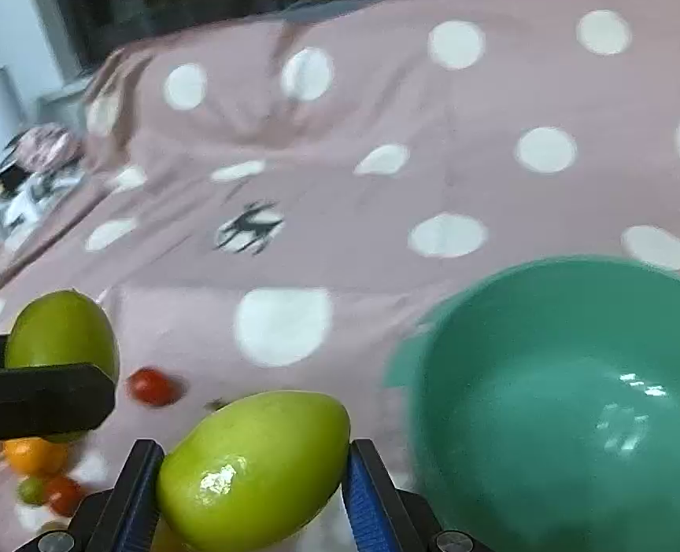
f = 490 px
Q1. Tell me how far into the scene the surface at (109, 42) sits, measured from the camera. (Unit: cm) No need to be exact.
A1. 127 cm

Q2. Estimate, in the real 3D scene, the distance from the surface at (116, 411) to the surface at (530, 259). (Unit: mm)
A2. 345 mm

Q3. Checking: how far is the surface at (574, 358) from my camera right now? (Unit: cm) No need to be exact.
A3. 27 cm

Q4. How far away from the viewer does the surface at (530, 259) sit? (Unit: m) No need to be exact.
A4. 0.39 m

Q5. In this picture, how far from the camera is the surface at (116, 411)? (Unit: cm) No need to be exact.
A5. 31 cm

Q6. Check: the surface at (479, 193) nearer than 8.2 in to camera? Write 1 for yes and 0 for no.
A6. 0

